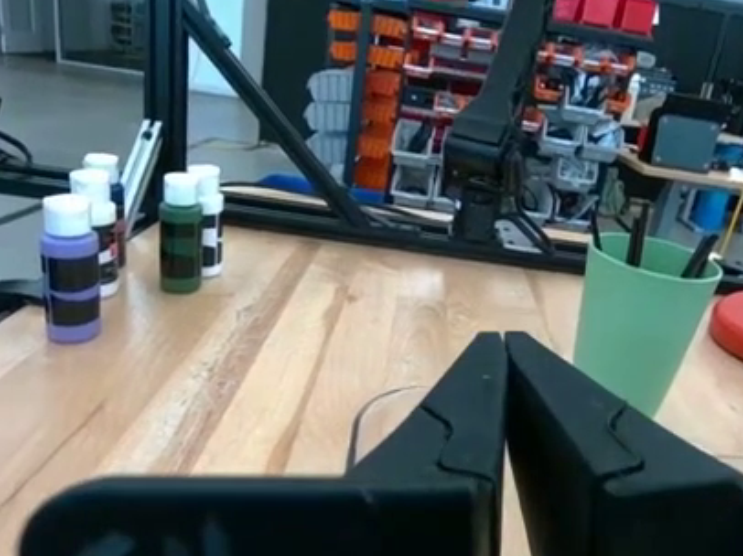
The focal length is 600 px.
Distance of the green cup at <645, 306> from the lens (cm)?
That's 36 centimetres.
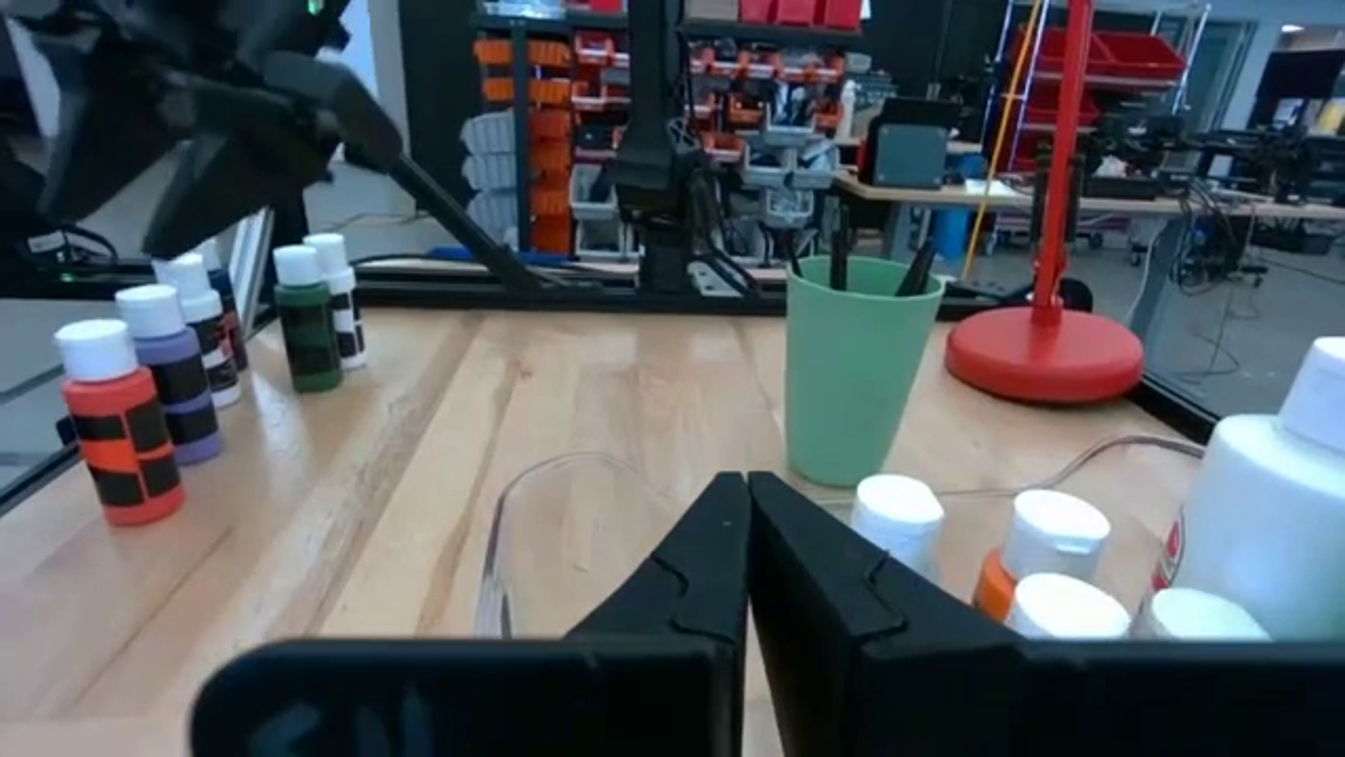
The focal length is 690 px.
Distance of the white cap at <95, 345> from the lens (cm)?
That's 30 centimetres.
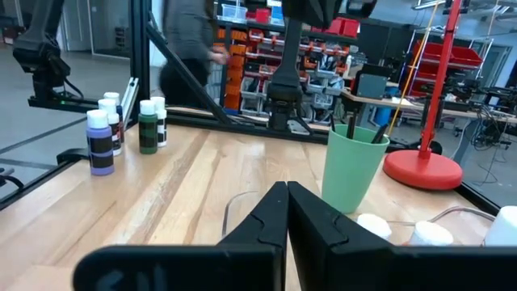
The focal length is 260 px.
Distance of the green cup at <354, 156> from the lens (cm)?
That's 36 centimetres.
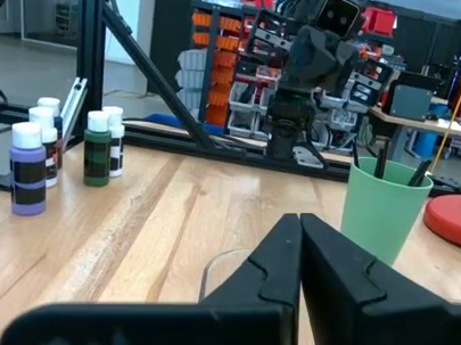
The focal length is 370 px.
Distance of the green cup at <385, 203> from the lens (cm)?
That's 36 centimetres.
